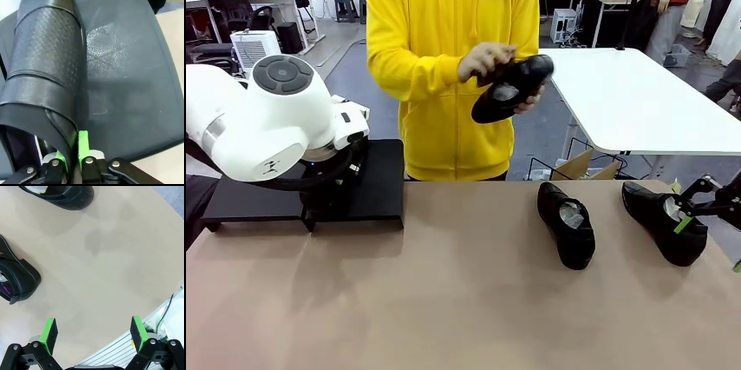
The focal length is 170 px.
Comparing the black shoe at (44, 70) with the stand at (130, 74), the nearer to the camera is the black shoe.
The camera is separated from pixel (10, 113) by ten centimetres.
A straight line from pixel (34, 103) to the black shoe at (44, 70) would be three centimetres long.
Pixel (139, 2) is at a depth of eighteen centimetres.
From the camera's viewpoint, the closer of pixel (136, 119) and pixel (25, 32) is pixel (25, 32).
